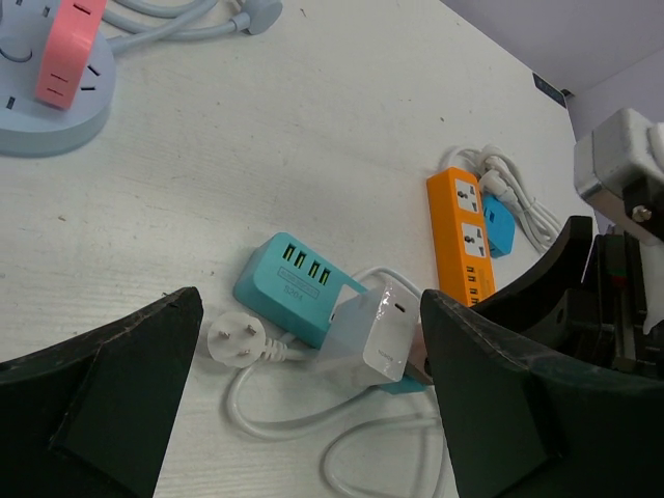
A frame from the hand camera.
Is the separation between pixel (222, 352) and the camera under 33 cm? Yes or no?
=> Yes
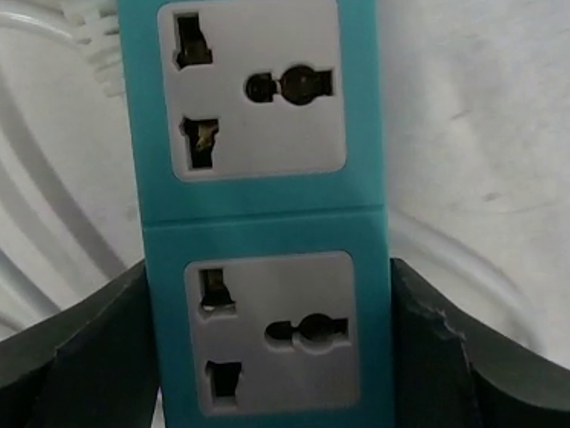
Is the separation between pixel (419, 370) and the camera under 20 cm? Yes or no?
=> Yes
